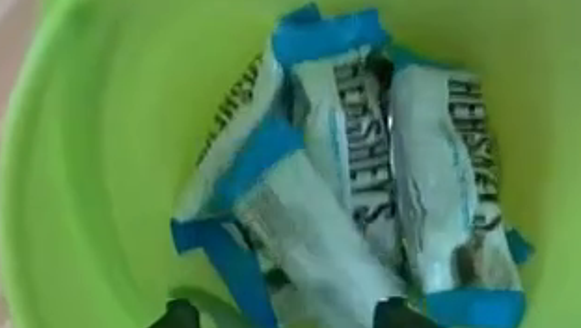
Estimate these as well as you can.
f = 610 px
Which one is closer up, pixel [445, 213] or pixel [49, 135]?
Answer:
pixel [49, 135]
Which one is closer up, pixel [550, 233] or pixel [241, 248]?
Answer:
pixel [550, 233]
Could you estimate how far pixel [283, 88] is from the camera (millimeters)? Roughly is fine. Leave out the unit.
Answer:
195
